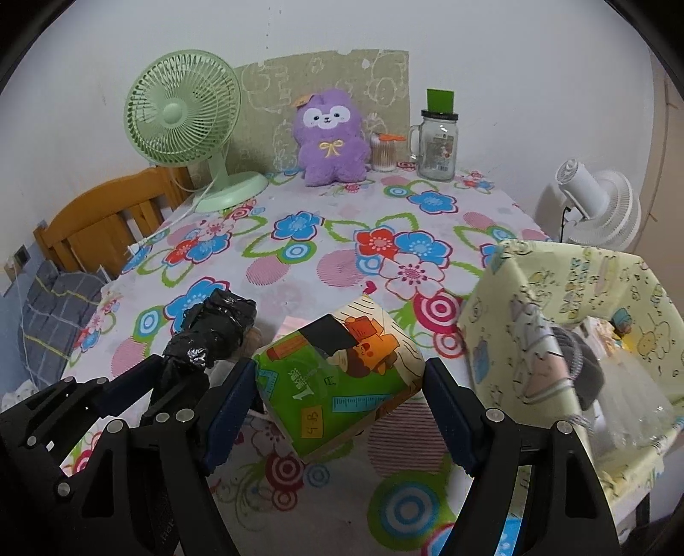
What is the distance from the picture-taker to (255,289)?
27.5cm

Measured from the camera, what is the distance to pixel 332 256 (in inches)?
11.93

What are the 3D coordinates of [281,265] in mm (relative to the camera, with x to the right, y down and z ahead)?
(-68, -32, 300)

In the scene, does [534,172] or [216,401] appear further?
[534,172]

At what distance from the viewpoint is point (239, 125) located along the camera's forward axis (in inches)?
19.39

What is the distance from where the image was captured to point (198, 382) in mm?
126

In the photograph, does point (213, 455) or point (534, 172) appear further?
point (534, 172)

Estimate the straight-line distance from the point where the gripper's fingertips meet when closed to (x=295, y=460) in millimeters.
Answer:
84

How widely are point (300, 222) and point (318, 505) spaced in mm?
341

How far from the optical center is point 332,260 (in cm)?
29.8

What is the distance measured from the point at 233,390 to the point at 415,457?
12.8 cm

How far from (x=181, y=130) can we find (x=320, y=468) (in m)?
0.47

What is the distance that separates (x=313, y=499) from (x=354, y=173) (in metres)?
0.48

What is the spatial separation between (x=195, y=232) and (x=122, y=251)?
22.31 inches

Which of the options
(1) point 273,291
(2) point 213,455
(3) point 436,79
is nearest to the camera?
(2) point 213,455

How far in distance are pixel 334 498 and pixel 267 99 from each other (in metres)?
0.67

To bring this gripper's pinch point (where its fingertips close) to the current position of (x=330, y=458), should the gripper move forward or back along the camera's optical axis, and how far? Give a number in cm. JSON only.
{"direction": "forward", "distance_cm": 2.0}

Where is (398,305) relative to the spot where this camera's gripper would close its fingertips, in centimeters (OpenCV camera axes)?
(5.3, -2.6, 11.3)

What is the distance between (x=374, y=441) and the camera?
6.15 inches

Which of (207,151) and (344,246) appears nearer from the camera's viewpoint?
(344,246)

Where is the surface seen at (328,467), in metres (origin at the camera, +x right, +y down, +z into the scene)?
(-0.007, 0.114, 0.145)

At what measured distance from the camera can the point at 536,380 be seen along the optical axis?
0.294ft

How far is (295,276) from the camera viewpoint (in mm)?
284

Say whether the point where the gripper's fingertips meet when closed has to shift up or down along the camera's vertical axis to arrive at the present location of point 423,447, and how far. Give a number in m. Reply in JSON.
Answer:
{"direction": "down", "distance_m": 0.066}

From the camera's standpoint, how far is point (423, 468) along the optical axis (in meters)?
0.14

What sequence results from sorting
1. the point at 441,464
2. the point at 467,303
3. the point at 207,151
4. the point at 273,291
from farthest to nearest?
the point at 207,151, the point at 273,291, the point at 467,303, the point at 441,464

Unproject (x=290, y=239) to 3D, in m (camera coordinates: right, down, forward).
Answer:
(-0.065, -0.072, 0.342)
